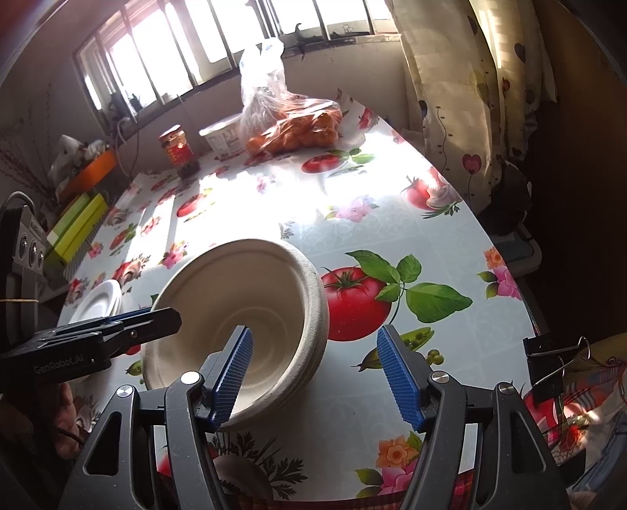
If I'm looking through this camera, how far away is pixel (x=434, y=397), in centimetres? Tell me briefly. From the lens, pixel (x=434, y=397) is about 6.6 centimetres away.
Find the distance between pixel (x=374, y=353) and the camera. (in centimetres) Tell me briefly. Along the camera's viewing axis, pixel (x=374, y=353) is 15.3 centimetres out.
How far back from the lens is pixel (x=320, y=336), in centimetres? Tell me briefly. In camera coordinates, pixel (x=320, y=336) has a depth of 11.1 centimetres.
Now find how far pixel (x=374, y=353) is from pixel (x=434, y=397). (in centimetres) Tell me briefly. Pixel (x=434, y=397) and pixel (x=374, y=353) are 8.9 centimetres apart.
Estimate the camera's range to pixel (x=447, y=345). (in centimetres) Tell me briefly. Seen from the camera, pixel (x=447, y=345) lies at a depth of 14.0 centimetres.
In this picture, how far from the camera is pixel (x=279, y=246), in centimetres? Tell me briefly. Looking through the camera, pixel (x=279, y=246) is about 15.2 centimetres away.
Give the depth of pixel (x=350, y=286) relative to the camera. (in centimetres) Tell me briefly. From the viewpoint of this photo, pixel (x=350, y=286) is 19.5 centimetres away.
How far is it from pixel (x=395, y=367) over to pixel (x=279, y=246), in centimetres? Tell me briefly. distance from pixel (x=395, y=367) to pixel (x=279, y=246) is roughly 10.0 centimetres
